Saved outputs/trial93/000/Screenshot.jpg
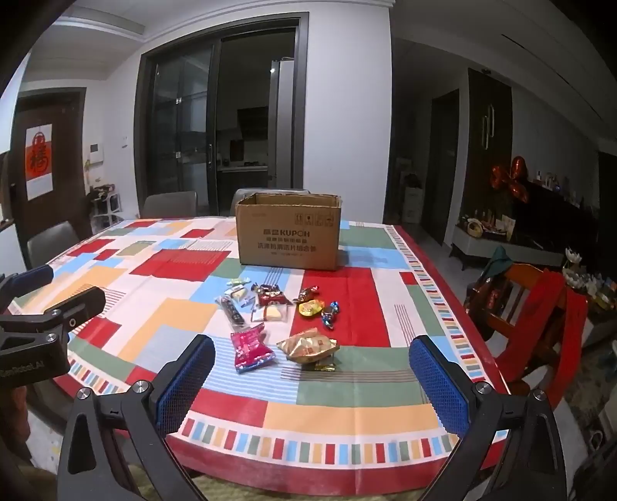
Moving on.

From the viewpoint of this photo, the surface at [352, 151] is 1.5 m away.
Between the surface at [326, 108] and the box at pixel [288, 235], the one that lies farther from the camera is the surface at [326, 108].
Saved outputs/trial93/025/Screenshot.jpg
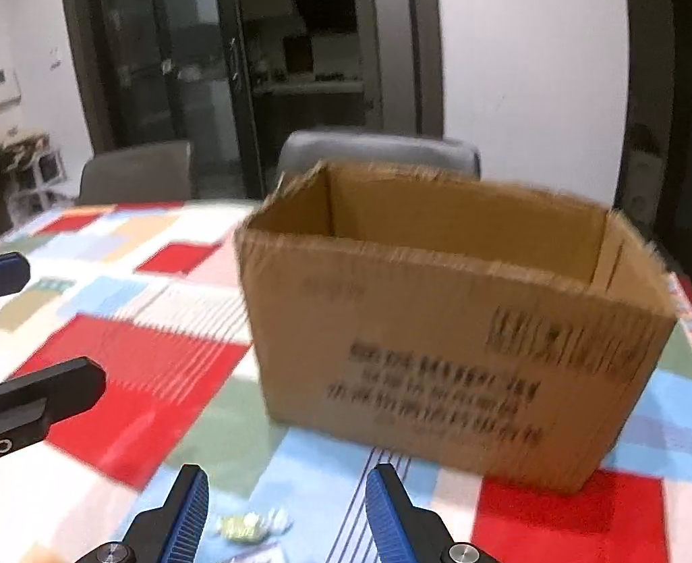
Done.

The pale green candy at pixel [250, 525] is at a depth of 0.2 m.
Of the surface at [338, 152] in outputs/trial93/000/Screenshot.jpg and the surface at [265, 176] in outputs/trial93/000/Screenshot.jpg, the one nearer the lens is the surface at [338, 152] in outputs/trial93/000/Screenshot.jpg.
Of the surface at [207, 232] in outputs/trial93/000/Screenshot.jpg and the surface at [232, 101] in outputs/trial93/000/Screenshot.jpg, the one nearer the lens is the surface at [207, 232] in outputs/trial93/000/Screenshot.jpg.
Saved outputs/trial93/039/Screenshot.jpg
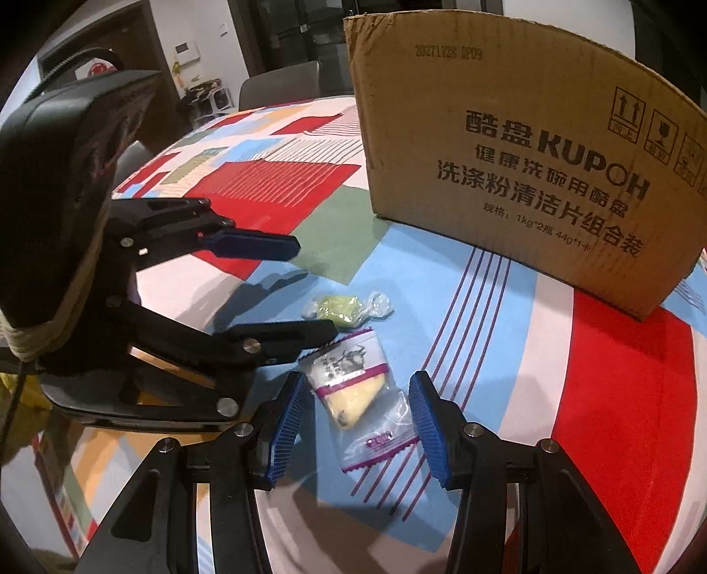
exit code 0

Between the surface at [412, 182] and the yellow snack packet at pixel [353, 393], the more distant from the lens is the surface at [412, 182].
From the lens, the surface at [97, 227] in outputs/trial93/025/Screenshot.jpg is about 0.7 m away.
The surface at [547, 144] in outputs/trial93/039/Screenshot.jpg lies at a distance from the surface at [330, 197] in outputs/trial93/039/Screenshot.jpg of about 0.2 m.
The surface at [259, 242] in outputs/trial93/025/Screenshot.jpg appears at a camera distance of 0.2 m.
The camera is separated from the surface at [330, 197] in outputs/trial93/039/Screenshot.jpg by 0.2 m.
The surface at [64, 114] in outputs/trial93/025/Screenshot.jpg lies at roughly 1.6 m from the camera.
